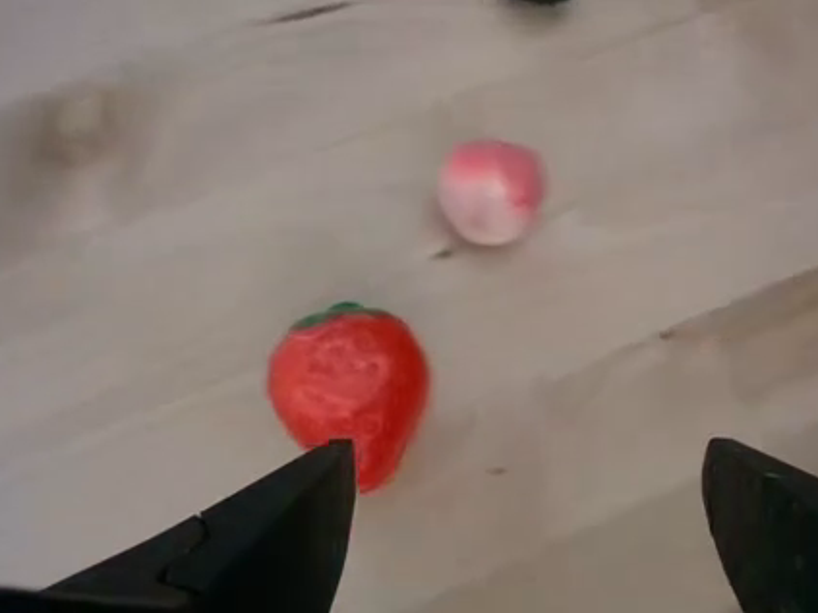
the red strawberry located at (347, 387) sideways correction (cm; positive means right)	-3.7
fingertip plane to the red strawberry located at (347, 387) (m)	0.043
